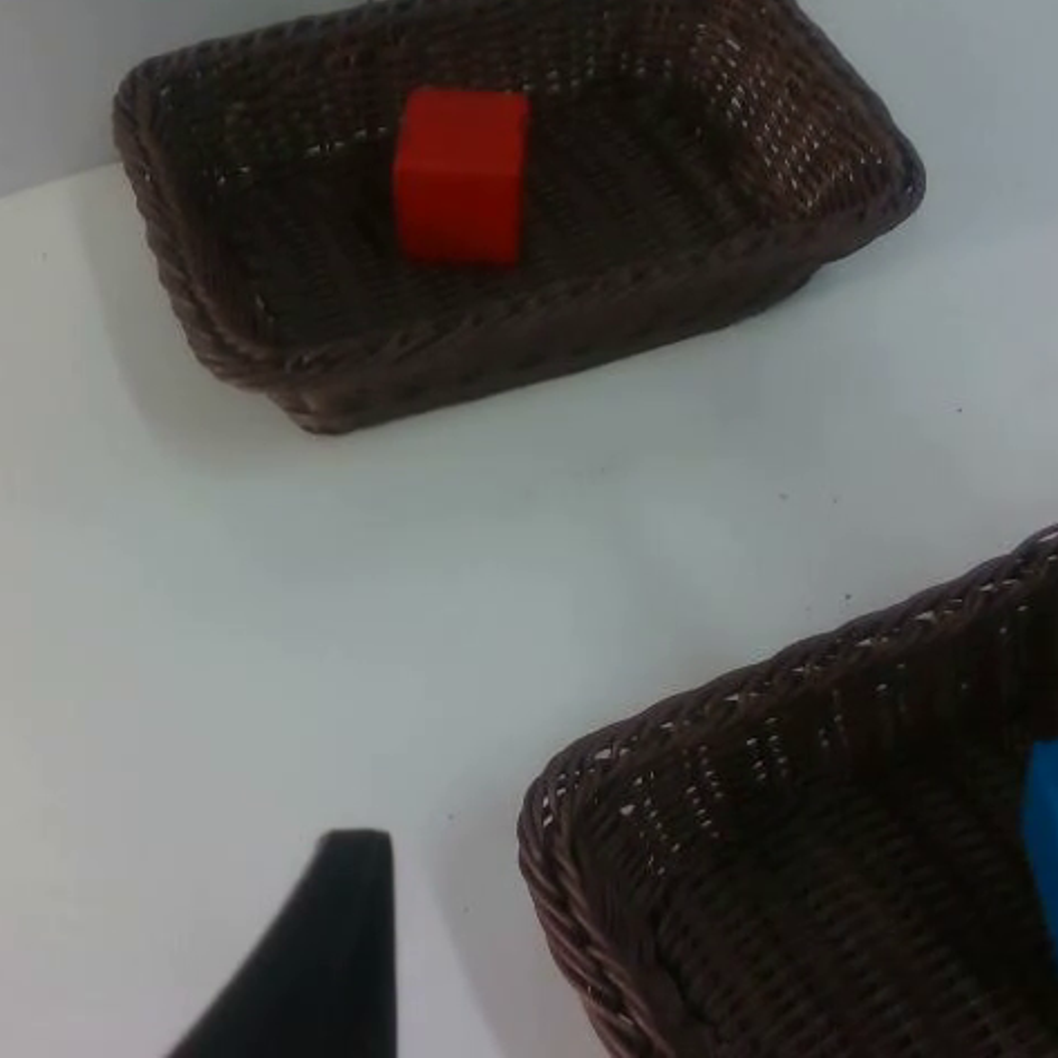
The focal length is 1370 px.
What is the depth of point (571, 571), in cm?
51.7
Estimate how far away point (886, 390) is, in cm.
56.3
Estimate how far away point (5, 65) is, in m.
0.584
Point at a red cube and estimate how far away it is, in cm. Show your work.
Location: (461, 139)
Opposite edges: (453, 263), (463, 91)
Size in pixels = sqrt((463 - 453)^2 + (263 - 91)^2) = 172 px
Actual size ≈ 6.8 cm
Distance from the camera = focal length * actual size / size in pixels = 1370 * 6.8 / 172 = 54.2 cm
